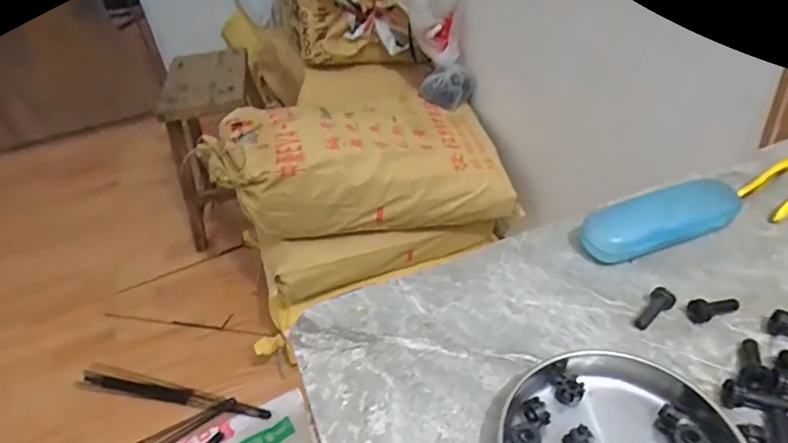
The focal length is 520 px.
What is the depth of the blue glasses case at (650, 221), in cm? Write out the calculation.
Endpoints: (582, 245), (736, 192)
True span: about 14.7 cm
Apparent span = sqrt((736 - 582)^2 + (245 - 192)^2) = 163 px
Depth = focal length * true span / apparent span = 520 * 14.7 / 163 = 46.9 cm
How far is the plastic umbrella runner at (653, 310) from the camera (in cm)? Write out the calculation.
Endpoints: (669, 291), (634, 326)
True span: about 3.8 cm
Apparent span = sqrt((669 - 634)^2 + (326 - 291)^2) = 49 px
Depth = focal length * true span / apparent span = 520 * 3.8 / 49 = 40.3 cm
